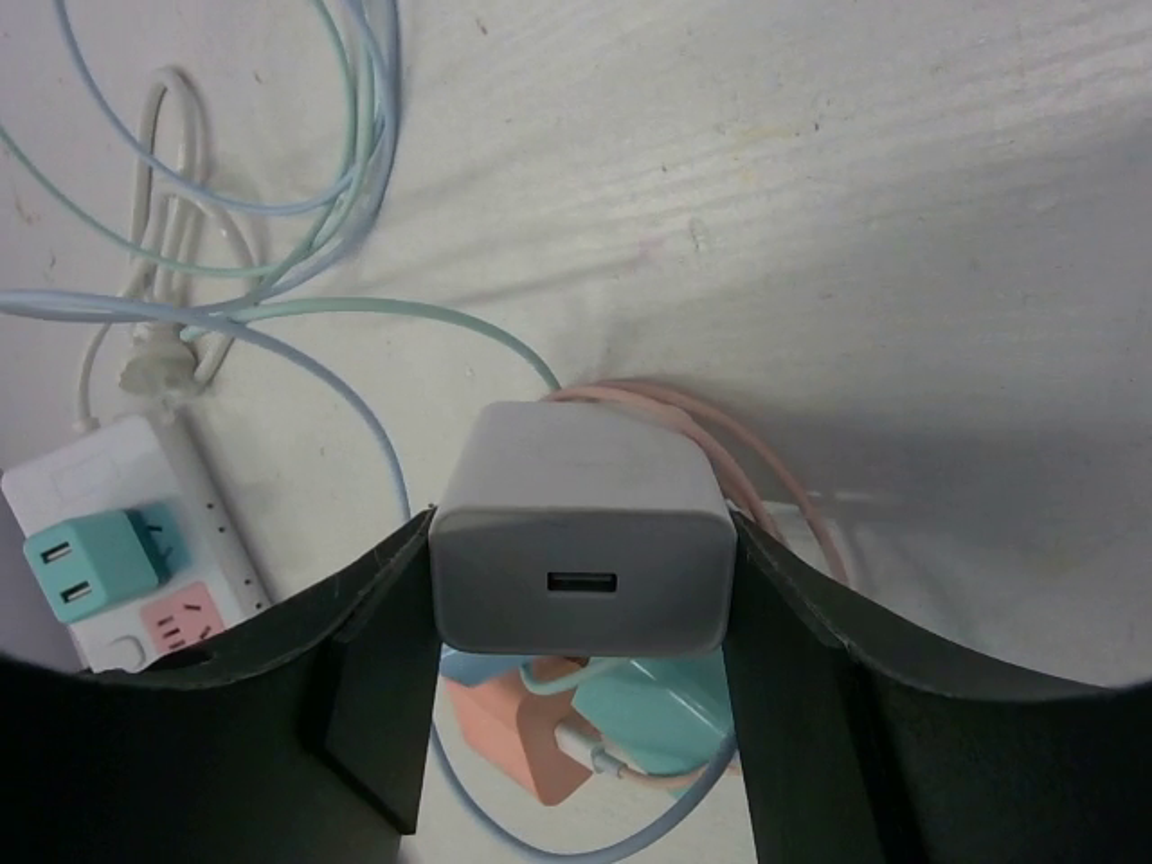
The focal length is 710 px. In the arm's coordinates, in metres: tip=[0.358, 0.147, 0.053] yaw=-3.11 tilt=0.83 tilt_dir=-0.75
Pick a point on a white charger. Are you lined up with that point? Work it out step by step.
White charger: at (582, 539)
Going straight down, the gripper lands at: (583, 528)
Error right in the picture ≈ 0.019 m
Error up in the picture ≈ 0.013 m
Picture right, in the arm's axes = (cos(yaw), sin(yaw)) = (cos(-3.11), sin(-3.11)) = (-1.000, -0.032)
Picture up, in the arm's axes = (-sin(yaw), cos(yaw)) = (0.032, -1.000)
Move = error right × picture right + error up × picture up = 0.019 × (-1.000, -0.032) + 0.013 × (0.032, -1.000) = (-0.019, -0.014) m
Target = tip + move = (0.358, 0.147) + (-0.019, -0.014) = (0.339, 0.133) m
Length of the move = √((-0.019)² + (-0.014)²) = 0.024 m
Lined up (within 0.02 m)? 0.024 ≥ 0.02, so no
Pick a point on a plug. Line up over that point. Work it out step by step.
Plug: at (94, 562)
Going straight down, the gripper lands at: (583, 528)
Error right in the picture ≈ -0.217 m
Error up in the picture ≈ -0.068 m
Picture right, in the arm's axes = (cos(yaw), sin(yaw)) = (cos(-3.11), sin(-3.11)) = (-1.000, -0.032)
Picture up, in the arm's axes = (-sin(yaw), cos(yaw)) = (0.032, -1.000)
Move = error right × picture right + error up × picture up = -0.217 × (-1.000, -0.032) + (-0.068) × (0.032, -1.000) = (0.215, 0.075) m
Target = tip + move = (0.358, 0.147) + (0.215, 0.075) = (0.573, 0.222) m
Length of the move = √(0.215² + 0.075²) = 0.228 m
Lined up before the move (within 0.02 m)? 0.228 ≥ 0.02, so no
